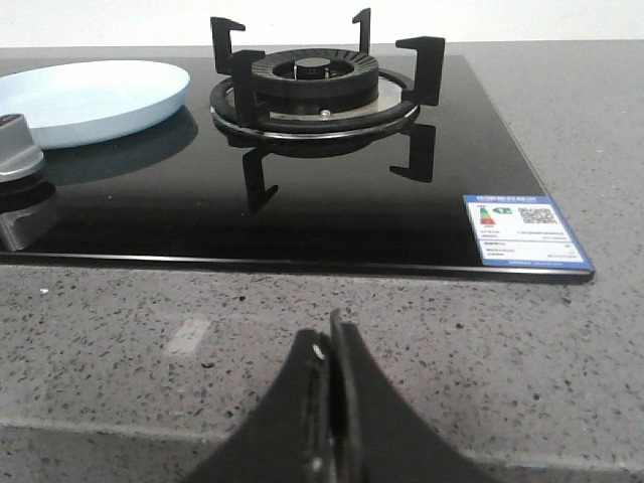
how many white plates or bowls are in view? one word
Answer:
One
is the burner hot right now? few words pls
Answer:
Can't tell from a photo
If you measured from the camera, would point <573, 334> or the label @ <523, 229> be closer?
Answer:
Point <573, 334>.
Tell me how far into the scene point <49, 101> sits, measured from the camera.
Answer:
About 0.442 meters.
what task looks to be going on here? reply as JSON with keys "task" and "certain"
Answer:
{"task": "unclear, perhaps handling something on or near a gas stove", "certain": false}
